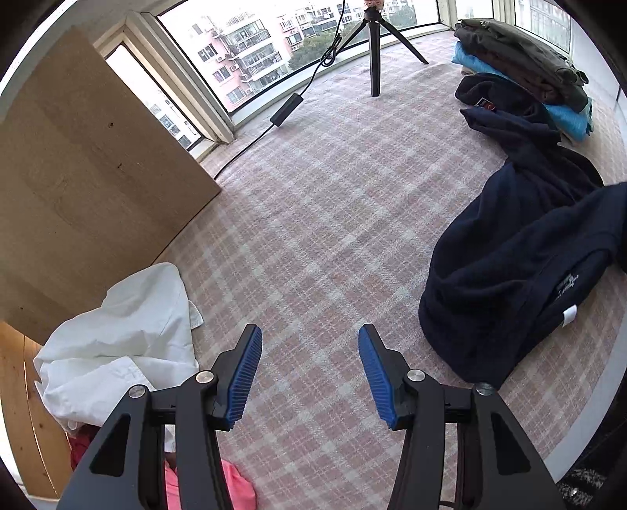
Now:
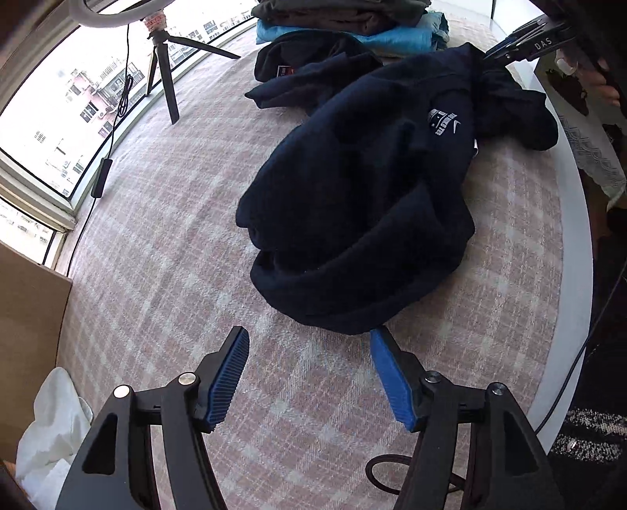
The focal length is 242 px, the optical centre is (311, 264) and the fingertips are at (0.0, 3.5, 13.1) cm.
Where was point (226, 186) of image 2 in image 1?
[444, 177]
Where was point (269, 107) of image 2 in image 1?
[477, 130]
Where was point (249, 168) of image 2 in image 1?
[463, 172]
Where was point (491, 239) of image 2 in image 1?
[578, 325]
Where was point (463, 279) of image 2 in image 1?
[553, 343]
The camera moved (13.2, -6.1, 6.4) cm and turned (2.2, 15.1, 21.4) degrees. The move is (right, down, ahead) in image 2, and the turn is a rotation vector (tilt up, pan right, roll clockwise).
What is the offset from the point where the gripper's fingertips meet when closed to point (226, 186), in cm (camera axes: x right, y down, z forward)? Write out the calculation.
Match in image 1: (444, 177)
Lens distortion: too large to triangulate
Depth by eye: about 22.4 cm
Right of the camera: about -8.5 cm
Down from the camera: about -7.8 cm
Offset = (right, down, depth) - fingertips = (-8.5, -7.8, 22.4) - (0.0, 3.5, 13.1) = (-8.5, -11.3, 9.3) cm
Is that point where the fingertips would close? no
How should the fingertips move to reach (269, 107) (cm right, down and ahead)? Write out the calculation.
Match in image 1: (477, 130)
Lens distortion: too large to triangulate
Depth by eye: about 23.1 cm
Right of the camera: about -4.8 cm
Down from the camera: about -18.0 cm
Offset = (right, down, depth) - fingertips = (-4.8, -18.0, 23.1) - (0.0, 3.5, 13.1) = (-4.8, -21.5, 10.0) cm
Is that point where the fingertips would close? no
